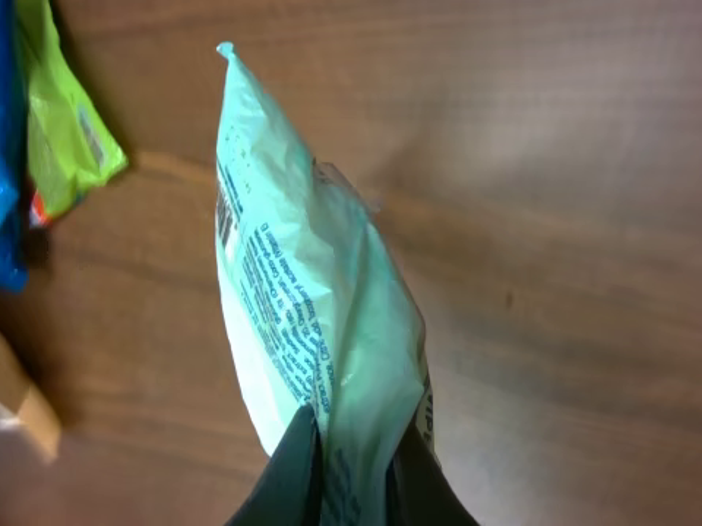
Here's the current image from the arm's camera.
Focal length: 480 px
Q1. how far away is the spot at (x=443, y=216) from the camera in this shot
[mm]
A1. About 237 mm

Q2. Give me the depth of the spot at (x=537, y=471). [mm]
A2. About 240 mm

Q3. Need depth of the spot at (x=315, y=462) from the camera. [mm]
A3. About 72 mm

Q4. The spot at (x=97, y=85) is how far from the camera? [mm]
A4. About 300 mm

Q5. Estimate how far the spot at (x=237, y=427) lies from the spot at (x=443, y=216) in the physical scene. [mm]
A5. About 187 mm

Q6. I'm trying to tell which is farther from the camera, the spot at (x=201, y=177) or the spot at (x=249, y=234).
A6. The spot at (x=201, y=177)

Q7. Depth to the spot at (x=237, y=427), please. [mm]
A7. About 304 mm

